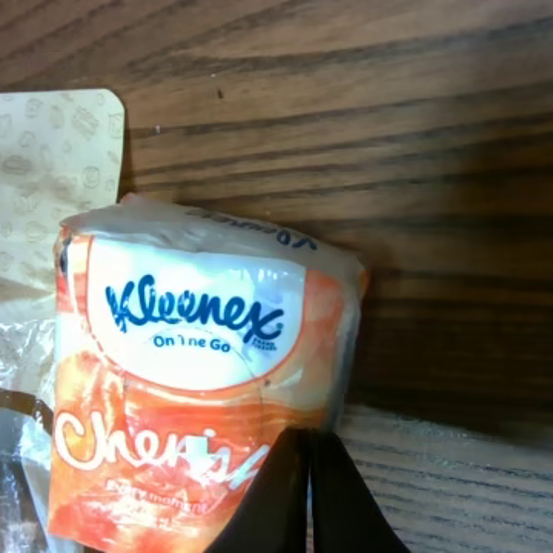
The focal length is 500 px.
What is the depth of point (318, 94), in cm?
9.5
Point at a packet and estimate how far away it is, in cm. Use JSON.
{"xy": [208, 300], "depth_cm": 8.4}
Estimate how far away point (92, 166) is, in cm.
11.8
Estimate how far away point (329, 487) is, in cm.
6.9
